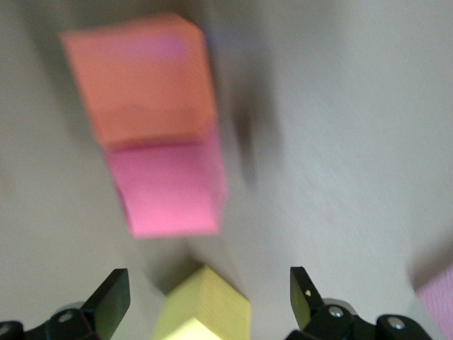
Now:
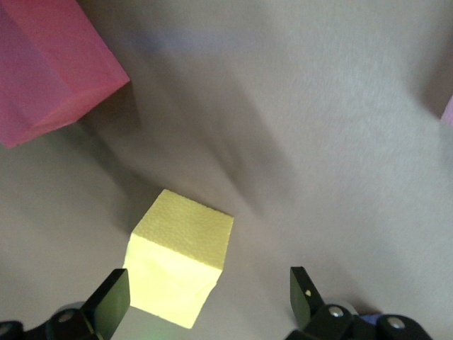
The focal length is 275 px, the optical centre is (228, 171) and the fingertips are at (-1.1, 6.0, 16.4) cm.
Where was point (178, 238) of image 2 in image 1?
[222, 326]
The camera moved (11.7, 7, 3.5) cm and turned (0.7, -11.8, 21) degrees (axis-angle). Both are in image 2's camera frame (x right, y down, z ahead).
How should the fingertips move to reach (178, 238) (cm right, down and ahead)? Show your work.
In image 1: (222, 326)
Lens distortion: small
Corrected for the turn = (222, 326) rotated by (-0.7, 11.8, -21) degrees = (338, 317)
Disparity in x = 338 − 178 = 160 px
Pixels from centre = 338 − 228 = 110 px
Depth = (focal length × move right − pixels from centre × move ahead) ÷ disparity = (275 × 11.7 − 110 × 3.5) ÷ 160 = (3217.5 − 385) ÷ 160 = 2832.5 ÷ 160 = 17.7 cm
Right of the camera = (x − centre x) × depth ÷ focal length = (178 − 228) × 17.7 ÷ 275 = -3.2 cm
Down from the camera = (y − centre y) × depth ÷ focal length = (238 − 171) × 17.7 ÷ 275 = 4.3 cm
From the fingertips = (right, down, depth) − fingertips = (-3.2, 4.3, 17.7) − (-1.1, 6.0, 16.4) = (-2.1, -1.7, 1.3) cm
Would closing now pinch that exact spot? no
